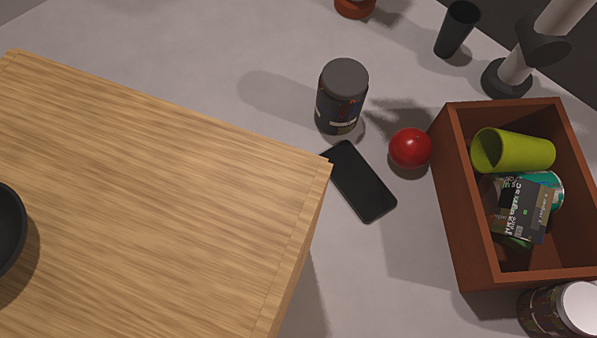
The box at x=523, y=210 is less than 90 centimetres from camera, true?
(A) No
(B) Yes
=> B
From where this photo was taken, how far away is the cup at x=455, y=29?
(A) 168 centimetres
(B) 78 centimetres
=> B
distance from camera to the jar at x=566, y=311?
(A) 28 centimetres
(B) 55 centimetres
=> B
Tell me the distance from the camera to point x=95, y=262.
(A) 21 centimetres
(B) 32 centimetres
=> B
